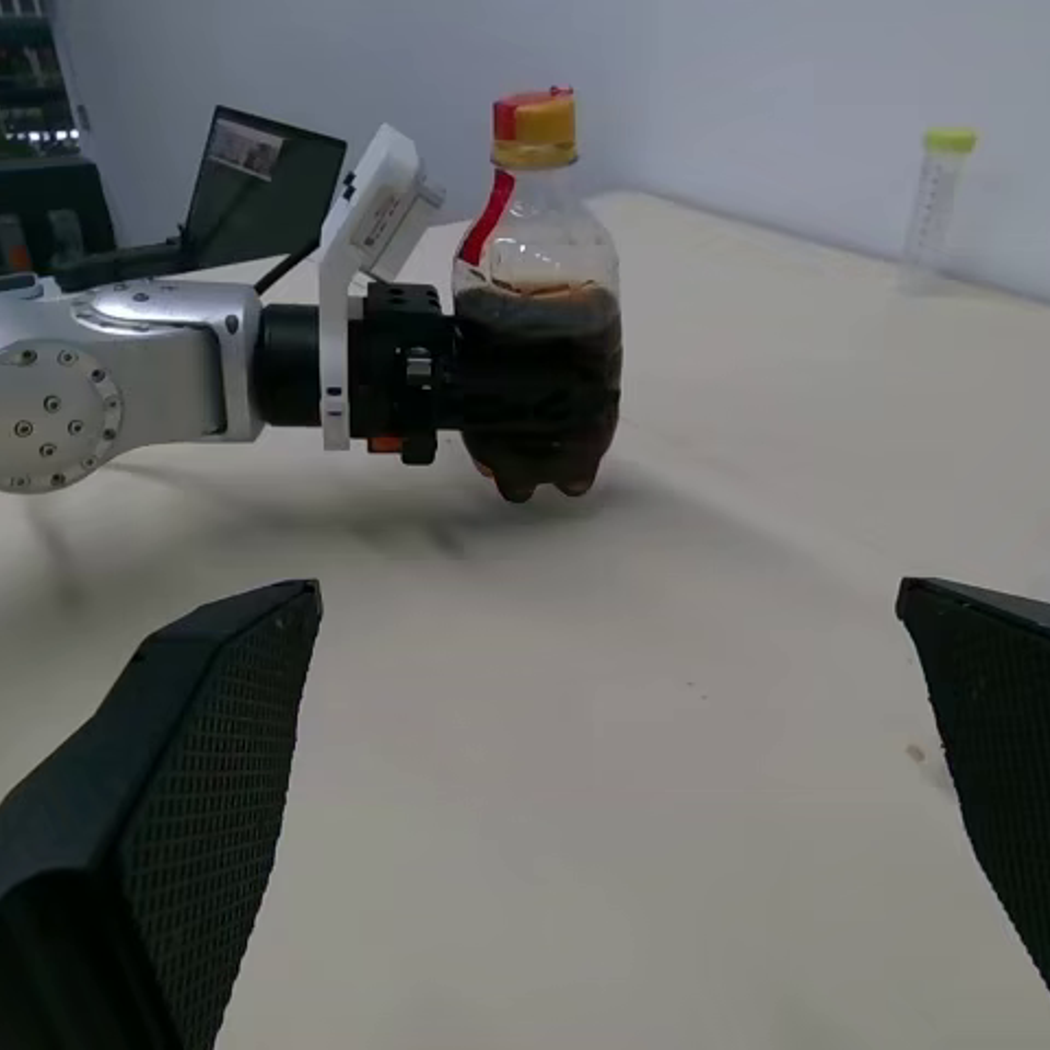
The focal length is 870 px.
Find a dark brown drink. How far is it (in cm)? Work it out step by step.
Pixel: (541, 348)
Edges: (461, 396), (616, 389)
Span in pixels = √((616 − 461)² + (396 − 389)²) = 155 px
Real span ≈ 6.3 cm
Depth = focal length × real span ÷ span in pixels = 870 × 6.3 ÷ 155 = 35.4 cm
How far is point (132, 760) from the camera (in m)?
0.062
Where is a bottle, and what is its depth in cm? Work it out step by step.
Pixel: (537, 294)
Edges: (527, 94), (545, 483)
Span in pixels = √((545 − 527)² + (483 − 94)²) = 389 px
Real span ≈ 14.7 cm
Depth = focal length × real span ÷ span in pixels = 870 × 14.7 ÷ 389 = 32.9 cm
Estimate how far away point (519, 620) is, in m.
0.317
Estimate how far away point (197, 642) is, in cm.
7.6
